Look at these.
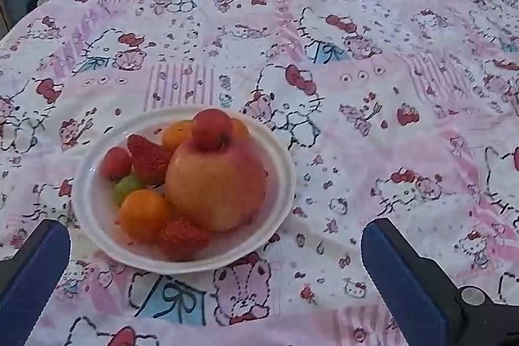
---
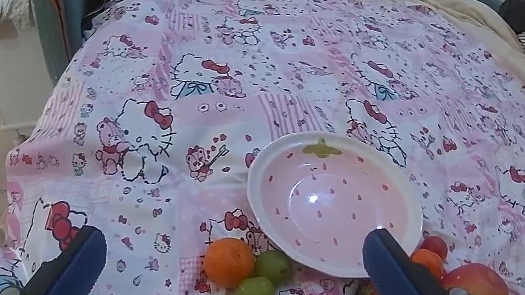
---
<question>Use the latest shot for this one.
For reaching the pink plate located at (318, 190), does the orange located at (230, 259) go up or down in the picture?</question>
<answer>Up.</answer>
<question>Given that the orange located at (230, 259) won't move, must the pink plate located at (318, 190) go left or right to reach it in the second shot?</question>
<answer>Left.</answer>
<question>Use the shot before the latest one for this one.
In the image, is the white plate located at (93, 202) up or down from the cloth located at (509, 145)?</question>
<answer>Down.</answer>
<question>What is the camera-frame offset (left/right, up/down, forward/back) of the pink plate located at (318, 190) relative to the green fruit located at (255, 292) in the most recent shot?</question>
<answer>Right: 8.1 centimeters / up: 6.1 centimeters / forward: 12.5 centimeters.</answer>
